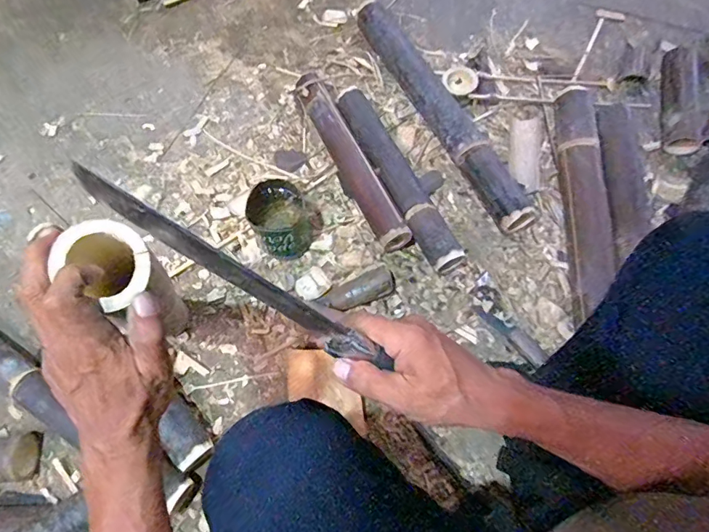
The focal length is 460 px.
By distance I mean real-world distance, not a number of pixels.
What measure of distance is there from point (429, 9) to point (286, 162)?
515 mm

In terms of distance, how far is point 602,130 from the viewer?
3.001ft

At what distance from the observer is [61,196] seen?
0.865 m

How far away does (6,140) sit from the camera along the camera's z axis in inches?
35.40

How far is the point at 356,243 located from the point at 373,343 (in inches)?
19.83

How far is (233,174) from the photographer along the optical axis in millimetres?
903

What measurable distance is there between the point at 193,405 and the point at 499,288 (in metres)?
0.562

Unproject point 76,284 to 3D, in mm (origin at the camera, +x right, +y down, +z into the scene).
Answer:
(-185, 12, 295)

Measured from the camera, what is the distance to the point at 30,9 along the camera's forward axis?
1035 millimetres

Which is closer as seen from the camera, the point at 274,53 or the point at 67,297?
the point at 67,297

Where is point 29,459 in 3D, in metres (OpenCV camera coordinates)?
(-0.497, 0.296, 0.674)

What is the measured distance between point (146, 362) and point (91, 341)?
39mm

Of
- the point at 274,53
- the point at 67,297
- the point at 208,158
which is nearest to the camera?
the point at 67,297

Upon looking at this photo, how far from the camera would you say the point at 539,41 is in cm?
103.8

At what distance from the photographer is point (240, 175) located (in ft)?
2.965

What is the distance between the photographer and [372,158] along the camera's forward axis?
86.8 cm

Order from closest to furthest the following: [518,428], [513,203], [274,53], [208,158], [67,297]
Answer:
1. [67,297]
2. [518,428]
3. [513,203]
4. [208,158]
5. [274,53]

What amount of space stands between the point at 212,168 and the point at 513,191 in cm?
56.8

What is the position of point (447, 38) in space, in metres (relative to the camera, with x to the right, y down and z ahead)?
(0.206, -0.508, 1.054)

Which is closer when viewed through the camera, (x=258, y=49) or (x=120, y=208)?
(x=120, y=208)

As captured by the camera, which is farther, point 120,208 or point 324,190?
point 324,190

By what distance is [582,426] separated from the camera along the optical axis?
0.371 m

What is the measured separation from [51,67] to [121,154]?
304 mm
